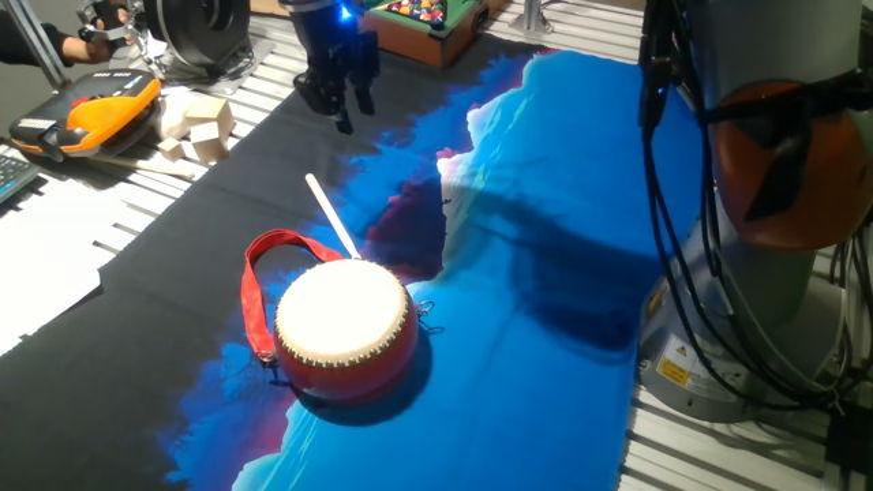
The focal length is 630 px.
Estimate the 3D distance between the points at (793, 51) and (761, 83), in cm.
2.9
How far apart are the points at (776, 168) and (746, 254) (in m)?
0.086
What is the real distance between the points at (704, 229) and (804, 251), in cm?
19.3
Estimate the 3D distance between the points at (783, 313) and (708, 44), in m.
0.307
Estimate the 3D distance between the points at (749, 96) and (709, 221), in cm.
23.4
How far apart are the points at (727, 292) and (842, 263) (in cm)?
16.3
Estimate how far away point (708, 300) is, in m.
0.666
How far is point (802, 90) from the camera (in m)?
0.453
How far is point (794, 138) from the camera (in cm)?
46.4
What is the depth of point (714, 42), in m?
0.484
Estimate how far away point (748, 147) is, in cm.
48.6
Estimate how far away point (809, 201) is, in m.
0.473
